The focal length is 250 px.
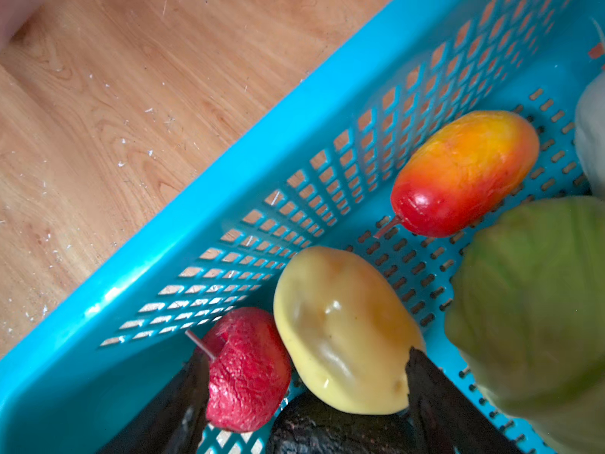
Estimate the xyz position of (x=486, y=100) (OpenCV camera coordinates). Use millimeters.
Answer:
(116, -74, 155)

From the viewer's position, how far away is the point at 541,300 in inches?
3.54

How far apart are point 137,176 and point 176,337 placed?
0.130 metres

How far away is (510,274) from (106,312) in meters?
0.149

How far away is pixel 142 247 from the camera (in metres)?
0.084

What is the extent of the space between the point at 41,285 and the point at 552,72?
0.405m

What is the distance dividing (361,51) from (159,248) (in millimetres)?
84

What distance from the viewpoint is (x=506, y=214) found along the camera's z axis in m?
0.117

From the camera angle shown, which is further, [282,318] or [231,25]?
[231,25]

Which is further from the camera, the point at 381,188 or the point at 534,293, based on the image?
the point at 381,188

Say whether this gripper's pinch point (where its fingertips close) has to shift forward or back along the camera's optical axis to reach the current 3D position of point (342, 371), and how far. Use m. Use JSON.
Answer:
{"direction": "forward", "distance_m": 0.027}

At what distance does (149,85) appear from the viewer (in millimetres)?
209

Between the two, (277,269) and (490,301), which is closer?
(490,301)

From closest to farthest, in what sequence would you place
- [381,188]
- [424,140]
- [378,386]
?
[378,386], [424,140], [381,188]

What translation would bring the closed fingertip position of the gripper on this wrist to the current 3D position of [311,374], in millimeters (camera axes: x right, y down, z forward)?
(3, 22, 35)

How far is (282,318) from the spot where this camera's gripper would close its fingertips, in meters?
0.042

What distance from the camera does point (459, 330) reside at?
0.115m

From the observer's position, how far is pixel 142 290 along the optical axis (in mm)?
89

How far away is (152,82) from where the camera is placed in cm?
20.8

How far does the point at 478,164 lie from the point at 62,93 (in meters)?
0.322

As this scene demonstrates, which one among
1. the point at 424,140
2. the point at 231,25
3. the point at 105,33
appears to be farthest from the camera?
the point at 105,33

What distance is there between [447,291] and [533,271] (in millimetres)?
72

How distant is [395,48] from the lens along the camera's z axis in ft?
0.236

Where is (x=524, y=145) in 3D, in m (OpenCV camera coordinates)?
(0.108, -0.037, 0.120)

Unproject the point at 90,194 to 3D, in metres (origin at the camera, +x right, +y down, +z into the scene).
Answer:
(-0.176, -0.025, 0.215)

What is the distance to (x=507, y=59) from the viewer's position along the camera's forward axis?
0.415 ft

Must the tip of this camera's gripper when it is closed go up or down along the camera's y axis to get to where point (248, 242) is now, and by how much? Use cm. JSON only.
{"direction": "up", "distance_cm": 4.0}
